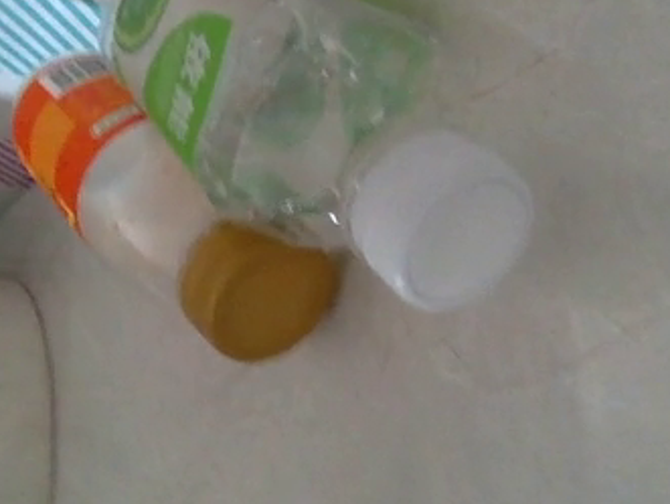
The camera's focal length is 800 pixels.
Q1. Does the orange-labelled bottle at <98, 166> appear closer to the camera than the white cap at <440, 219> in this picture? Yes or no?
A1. No.

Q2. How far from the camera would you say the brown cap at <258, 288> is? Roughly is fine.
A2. Approximately 0.21 metres.

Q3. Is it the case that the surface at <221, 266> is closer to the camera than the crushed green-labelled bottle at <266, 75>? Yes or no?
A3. No.

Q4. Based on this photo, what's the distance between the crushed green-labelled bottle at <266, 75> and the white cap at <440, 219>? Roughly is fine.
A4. Roughly 0.06 metres in a straight line.

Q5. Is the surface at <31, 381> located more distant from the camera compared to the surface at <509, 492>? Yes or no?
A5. Yes.

